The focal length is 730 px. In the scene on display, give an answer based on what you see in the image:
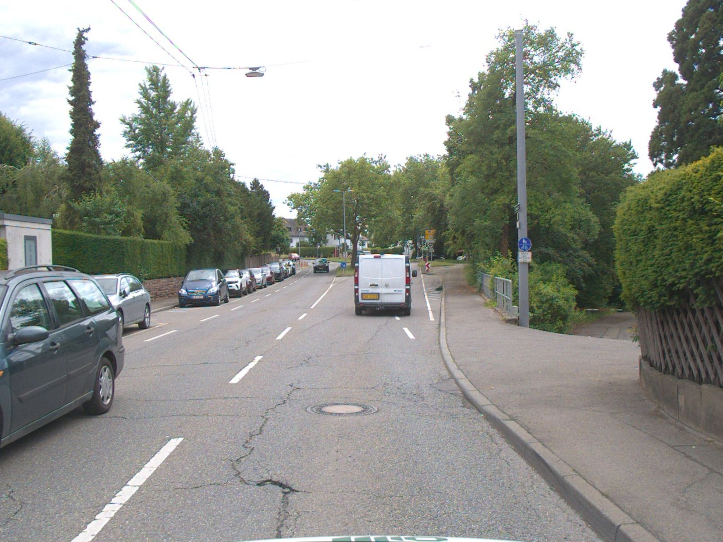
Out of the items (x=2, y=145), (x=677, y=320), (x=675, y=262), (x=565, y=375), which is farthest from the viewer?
(x=2, y=145)

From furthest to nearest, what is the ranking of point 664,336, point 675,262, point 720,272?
point 664,336 > point 675,262 > point 720,272

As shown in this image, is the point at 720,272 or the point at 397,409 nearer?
the point at 720,272

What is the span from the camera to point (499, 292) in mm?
25107

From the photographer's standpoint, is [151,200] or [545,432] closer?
[545,432]

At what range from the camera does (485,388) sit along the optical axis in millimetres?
8828

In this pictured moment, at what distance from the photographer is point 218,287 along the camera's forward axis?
105 feet

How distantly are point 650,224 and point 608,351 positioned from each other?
23.7ft

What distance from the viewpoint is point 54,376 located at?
20.6 ft

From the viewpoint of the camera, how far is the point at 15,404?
5.47 meters

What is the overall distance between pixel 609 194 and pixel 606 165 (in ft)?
7.89

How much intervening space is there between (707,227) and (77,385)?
5.70m

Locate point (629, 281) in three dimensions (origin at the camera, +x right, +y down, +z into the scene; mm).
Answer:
(2944, 111, 8050)

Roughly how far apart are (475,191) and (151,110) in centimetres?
3173

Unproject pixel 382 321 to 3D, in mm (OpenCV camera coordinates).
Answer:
(604, 1371, 20780)

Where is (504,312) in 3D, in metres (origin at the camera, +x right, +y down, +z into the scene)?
(4.36, 1.20, 22.25)

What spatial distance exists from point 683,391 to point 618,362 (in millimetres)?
4814

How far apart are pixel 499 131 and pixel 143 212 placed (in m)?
20.0

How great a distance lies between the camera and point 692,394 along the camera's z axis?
6512mm

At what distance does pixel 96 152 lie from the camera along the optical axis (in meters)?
34.1

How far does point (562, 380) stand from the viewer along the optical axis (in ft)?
30.3

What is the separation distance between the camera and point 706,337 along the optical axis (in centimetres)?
645

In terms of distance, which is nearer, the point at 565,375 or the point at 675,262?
the point at 675,262
